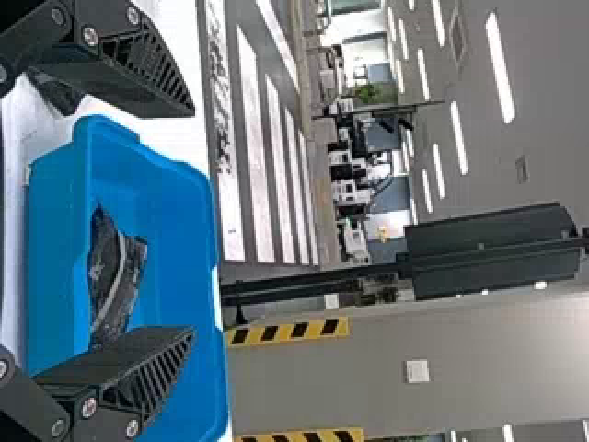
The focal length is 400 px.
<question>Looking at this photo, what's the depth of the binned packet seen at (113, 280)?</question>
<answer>Roughly 38 centimeters.</answer>
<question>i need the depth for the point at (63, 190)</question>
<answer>The point at (63, 190) sits about 34 centimeters away.</answer>
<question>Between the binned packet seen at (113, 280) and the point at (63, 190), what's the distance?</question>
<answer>Straight line: 9 centimeters.</answer>
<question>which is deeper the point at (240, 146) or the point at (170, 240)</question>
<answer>Looks like the point at (240, 146).</answer>
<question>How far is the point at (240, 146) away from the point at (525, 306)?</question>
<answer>roughly 246 centimeters</answer>
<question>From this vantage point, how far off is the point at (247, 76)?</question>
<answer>Looks like 393 centimeters.</answer>
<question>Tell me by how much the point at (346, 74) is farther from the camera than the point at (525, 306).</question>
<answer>The gap is 589 centimeters.</answer>
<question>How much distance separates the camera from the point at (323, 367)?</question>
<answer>240 centimeters, roughly.</answer>
